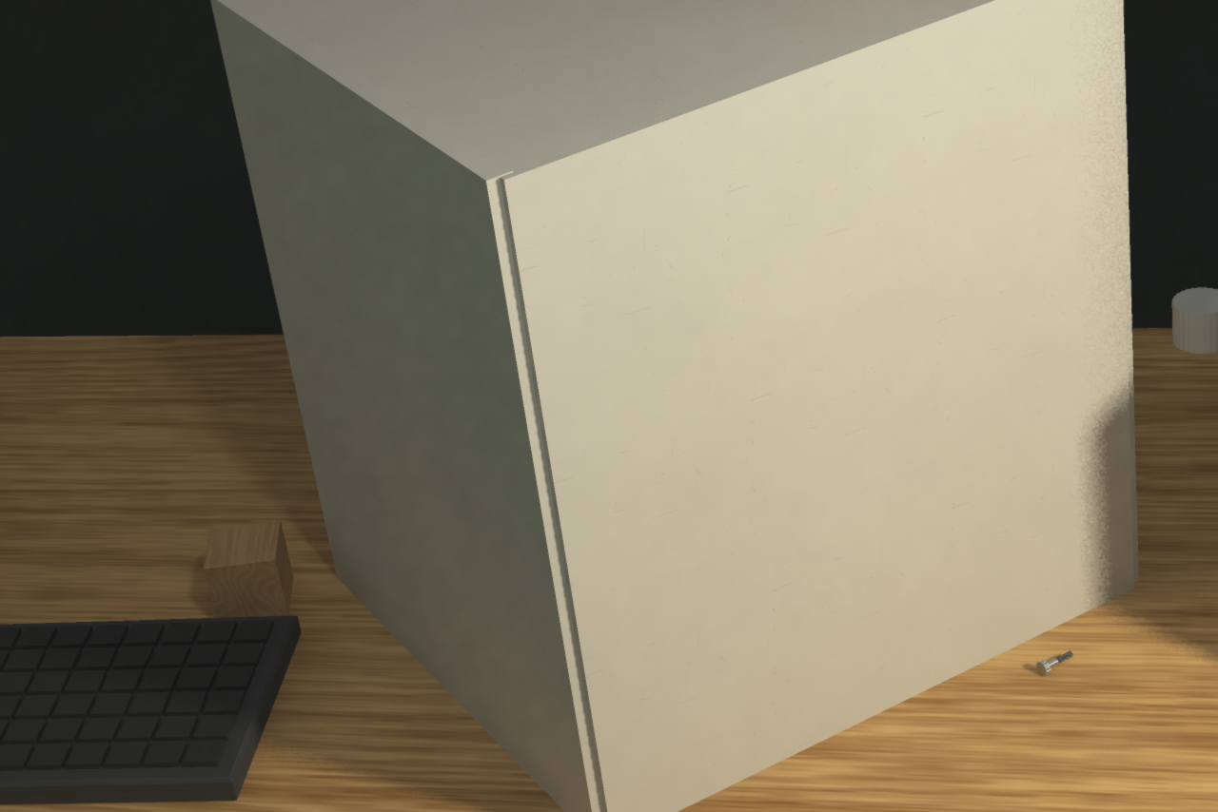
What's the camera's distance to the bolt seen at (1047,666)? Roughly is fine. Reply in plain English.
The bolt seen at (1047,666) has a depth from the camera of 1183 mm.
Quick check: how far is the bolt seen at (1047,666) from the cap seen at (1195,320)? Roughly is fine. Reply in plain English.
Measured point to point, the bolt seen at (1047,666) and the cap seen at (1195,320) are 303 mm apart.
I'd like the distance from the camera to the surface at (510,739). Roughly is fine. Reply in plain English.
The surface at (510,739) has a depth from the camera of 1178 mm.
